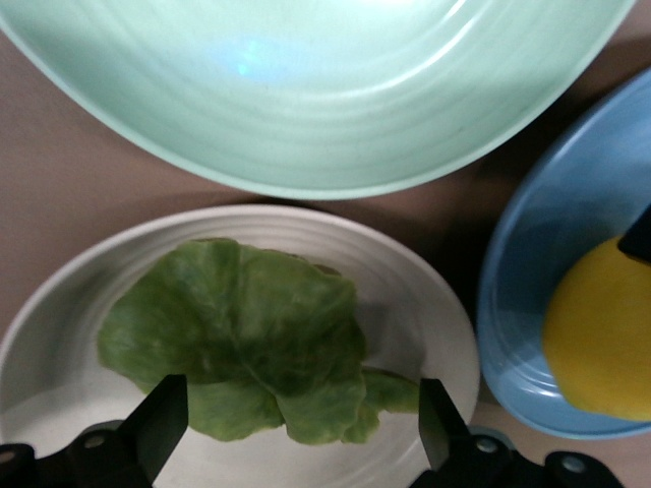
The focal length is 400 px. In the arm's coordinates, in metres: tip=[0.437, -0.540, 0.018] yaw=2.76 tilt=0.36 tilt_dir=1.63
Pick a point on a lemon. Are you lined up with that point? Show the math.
Lemon: at (597, 317)
Spot straight below the gripper: (303, 395)
Error right in the picture ≈ 0.114 m
Error up in the picture ≈ 0.036 m
Picture right, in the arm's axes = (cos(yaw), sin(yaw)) = (cos(2.76), sin(2.76)) = (-0.928, 0.372)
Picture up, in the arm's axes = (-sin(yaw), cos(yaw)) = (-0.372, -0.928)
Move = error right × picture right + error up × picture up = 0.114 × (-0.928, 0.372) + 0.036 × (-0.372, -0.928) = (-0.119, 0.009) m
New position = tip + move = (0.437, -0.540) + (-0.119, 0.009) = (0.318, -0.531) m
Distance to move = √((-0.119)² + 0.009²) = 0.119 m
Lined up (within 0.02 m)? 0.119 ≥ 0.02, so no
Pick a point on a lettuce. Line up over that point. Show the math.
Lettuce: at (260, 330)
Spot straight below the gripper: (303, 395)
Error right in the picture ≈ -0.015 m
Error up in the picture ≈ 0.033 m
Picture right, in the arm's axes = (cos(yaw), sin(yaw)) = (cos(2.76), sin(2.76)) = (-0.928, 0.372)
Picture up, in the arm's axes = (-sin(yaw), cos(yaw)) = (-0.372, -0.928)
Move = error right × picture right + error up × picture up = -0.015 × (-0.928, 0.372) + 0.033 × (-0.372, -0.928) = (0.002, -0.036) m
New position = tip + move = (0.437, -0.540) + (0.002, -0.036) = (0.439, -0.576) m
Distance to move = √(0.002² + (-0.036)²) = 0.036 m
Lined up before the move (within 0.02 m)? 0.036 ≥ 0.02, so no
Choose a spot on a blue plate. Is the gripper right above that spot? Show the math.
Blue plate: at (584, 193)
Spot straight below the gripper: (303, 395)
Error right in the picture ≈ 0.127 m
Error up in the picture ≈ 0.075 m
Picture right, in the arm's axes = (cos(yaw), sin(yaw)) = (cos(2.76), sin(2.76)) = (-0.928, 0.372)
Picture up, in the arm's axes = (-sin(yaw), cos(yaw)) = (-0.372, -0.928)
Move = error right × picture right + error up × picture up = 0.127 × (-0.928, 0.372) + 0.075 × (-0.372, -0.928) = (-0.146, -0.022) m
New position = tip + move = (0.437, -0.540) + (-0.146, -0.022) = (0.291, -0.562) m
Distance to move = √((-0.146)² + (-0.022)²) = 0.148 m
Lined up (within 0.02 m)? 0.148 ≥ 0.02, so no
